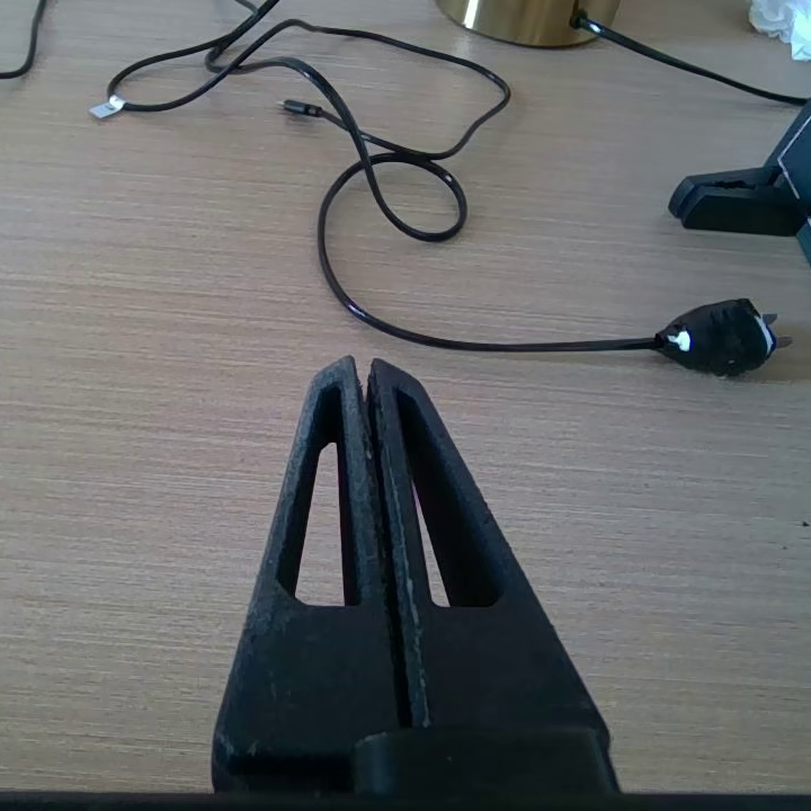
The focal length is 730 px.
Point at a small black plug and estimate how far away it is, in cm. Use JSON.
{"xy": [722, 341], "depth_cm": 28.8}
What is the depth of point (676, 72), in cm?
43.1
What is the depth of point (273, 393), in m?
0.285
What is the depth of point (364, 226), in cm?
34.2
